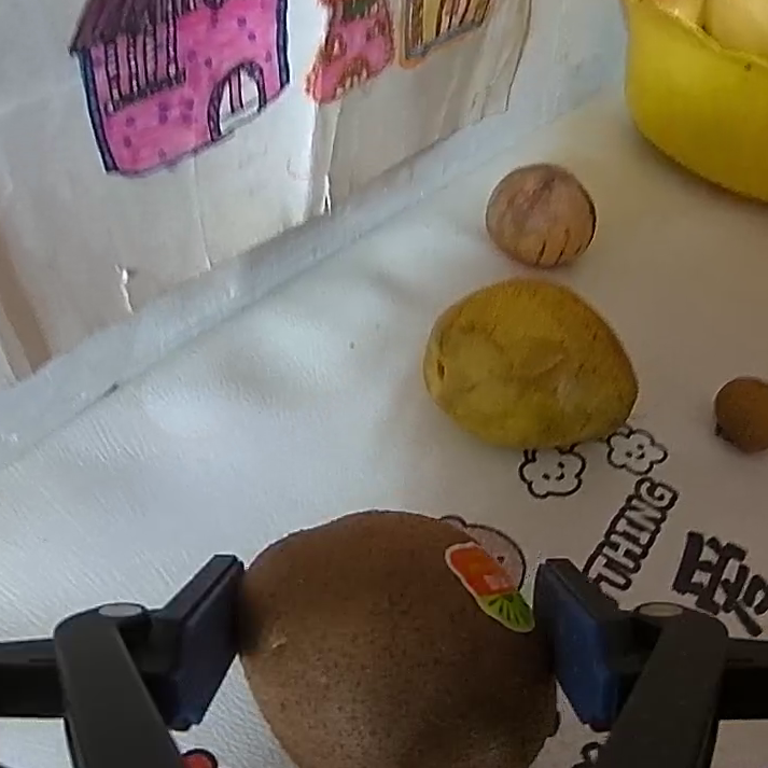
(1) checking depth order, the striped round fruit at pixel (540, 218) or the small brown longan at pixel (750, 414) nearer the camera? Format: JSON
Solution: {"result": "small brown longan"}
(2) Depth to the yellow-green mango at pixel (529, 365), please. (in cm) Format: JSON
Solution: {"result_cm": 23.3}
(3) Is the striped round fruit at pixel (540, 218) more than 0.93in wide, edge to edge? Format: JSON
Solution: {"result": true}
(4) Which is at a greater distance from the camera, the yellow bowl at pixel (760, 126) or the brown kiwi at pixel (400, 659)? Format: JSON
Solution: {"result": "yellow bowl"}
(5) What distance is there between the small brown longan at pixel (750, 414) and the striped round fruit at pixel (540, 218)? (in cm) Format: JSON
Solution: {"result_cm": 12.3}
